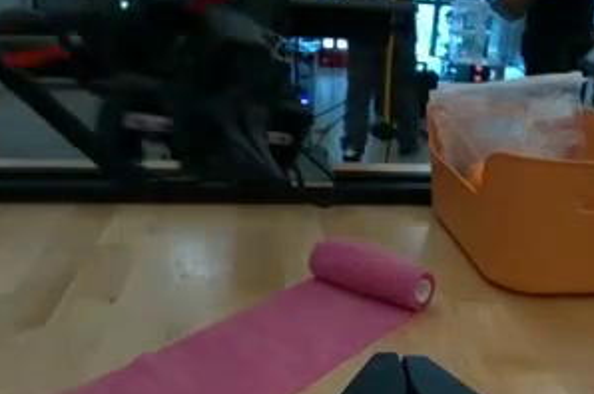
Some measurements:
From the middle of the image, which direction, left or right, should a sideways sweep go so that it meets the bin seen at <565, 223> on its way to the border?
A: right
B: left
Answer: A
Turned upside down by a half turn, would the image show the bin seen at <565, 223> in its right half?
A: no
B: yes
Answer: A
